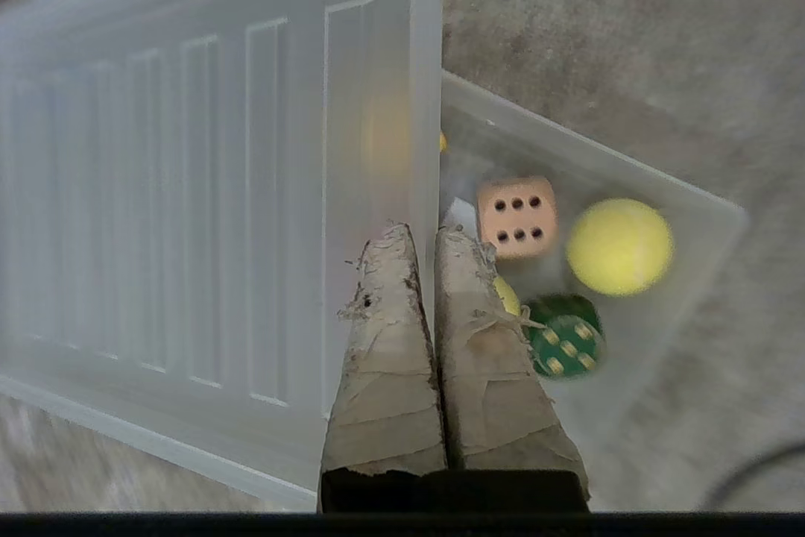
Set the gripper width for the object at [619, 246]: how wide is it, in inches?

2.7

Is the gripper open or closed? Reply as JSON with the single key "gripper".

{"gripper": "closed"}

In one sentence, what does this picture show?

A gripper with tape-wrapped fingers reaches over translucent plastic containers, one of which holds dice and a yellow ball.

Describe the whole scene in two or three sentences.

Two worn, tape-covered gripper fingers point into the view from the bottom edge, over a mottled grey surface. On the left is a large translucent plastic piece with raised ribs, partly covering a clear container on the right. Inside that container are a tan die with black pips, a green die with pale pips, a yellow ball and some partly hidden items.

